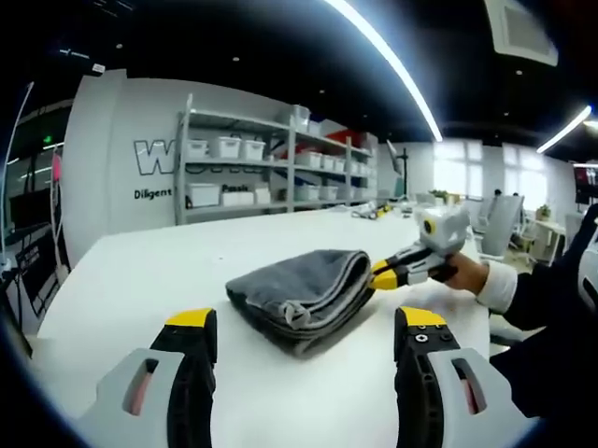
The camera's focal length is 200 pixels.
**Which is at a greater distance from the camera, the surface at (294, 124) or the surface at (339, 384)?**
surface at (294, 124)

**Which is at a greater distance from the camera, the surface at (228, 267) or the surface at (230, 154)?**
surface at (230, 154)

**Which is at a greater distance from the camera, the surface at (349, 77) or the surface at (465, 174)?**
surface at (465, 174)

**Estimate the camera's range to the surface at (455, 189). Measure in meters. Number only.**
4.60

